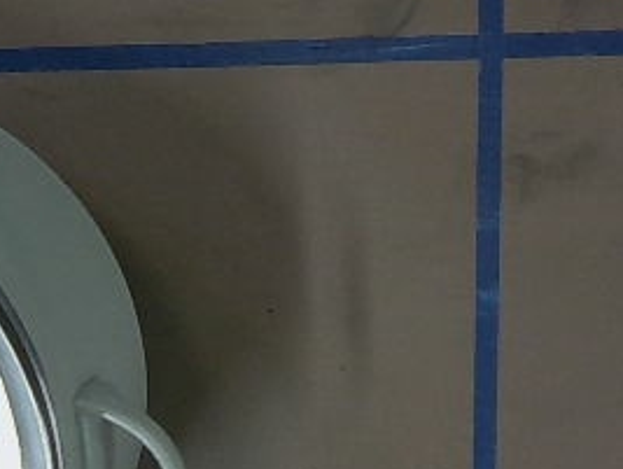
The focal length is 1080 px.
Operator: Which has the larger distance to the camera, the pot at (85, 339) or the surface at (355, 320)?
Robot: surface at (355, 320)
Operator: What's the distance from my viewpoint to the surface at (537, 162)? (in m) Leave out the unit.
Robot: 0.440
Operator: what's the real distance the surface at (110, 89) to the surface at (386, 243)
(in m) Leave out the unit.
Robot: 0.130
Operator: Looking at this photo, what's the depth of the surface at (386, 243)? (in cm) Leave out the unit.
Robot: 45.0
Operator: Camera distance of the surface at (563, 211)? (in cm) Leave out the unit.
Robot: 44.3
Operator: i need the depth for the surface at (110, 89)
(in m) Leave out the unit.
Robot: 0.443
